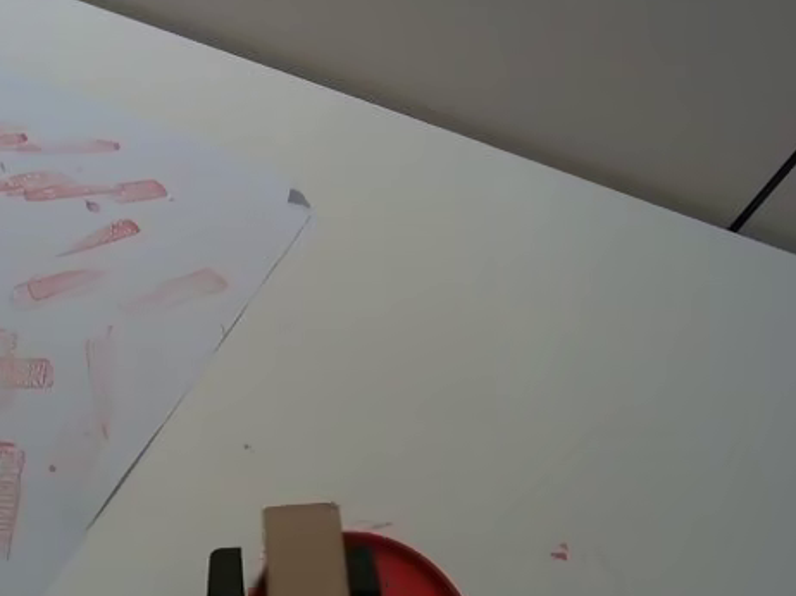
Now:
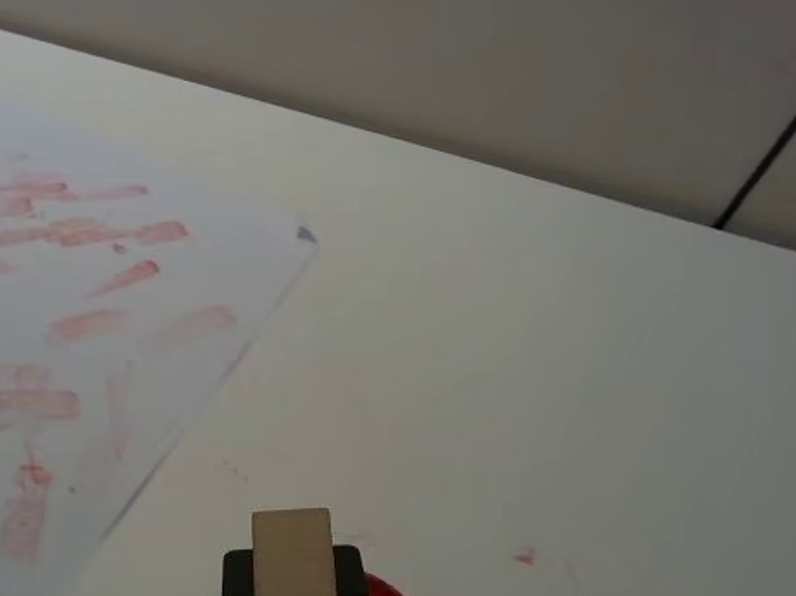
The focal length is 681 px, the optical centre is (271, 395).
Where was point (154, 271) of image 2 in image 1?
[133, 231]
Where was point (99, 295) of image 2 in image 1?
[71, 254]
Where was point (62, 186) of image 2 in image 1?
[23, 137]
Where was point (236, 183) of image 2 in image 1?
[218, 143]
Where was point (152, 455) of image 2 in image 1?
[142, 431]
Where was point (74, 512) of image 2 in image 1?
[54, 495]
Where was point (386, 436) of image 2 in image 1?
[398, 412]
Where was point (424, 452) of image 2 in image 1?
[440, 428]
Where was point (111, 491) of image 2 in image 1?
[96, 471]
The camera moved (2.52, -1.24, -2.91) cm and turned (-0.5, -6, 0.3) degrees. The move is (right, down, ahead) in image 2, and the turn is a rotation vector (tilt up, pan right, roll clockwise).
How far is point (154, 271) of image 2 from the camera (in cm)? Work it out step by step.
Match in image 1: (133, 231)
Lens distortion: small
With the camera's turn undone = (133, 231) rotated by (0.5, 6, -0.3) degrees = (205, 228)
Disparity in x = 205 − 154 = 51 px
Pixels from centre = 205 − 271 = -66 px
Depth = (focal length × move right − pixels from centre × move ahead) / disparity = (681 × 2.52 − (-66) × (-2.91)) / 51 = (1716.12 − 192.06) / 51 = 1524.06 / 51 = 29.9 cm
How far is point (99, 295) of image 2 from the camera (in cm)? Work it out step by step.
Match in image 1: (71, 254)
Lens distortion: small
With the camera's turn undone = (71, 254) rotated by (0.5, 6, -0.3) degrees = (145, 252)
Disparity in x = 145 − 99 = 46 px
Pixels from centre = 145 − 271 = -126 px
Depth = (focal length × move right − pixels from centre × move ahead) / disparity = (681 × 2.52 − (-126) × (-2.91)) / 46 = (1716.12 − 366.66) / 46 = 1349.46 / 46 = 29.3 cm
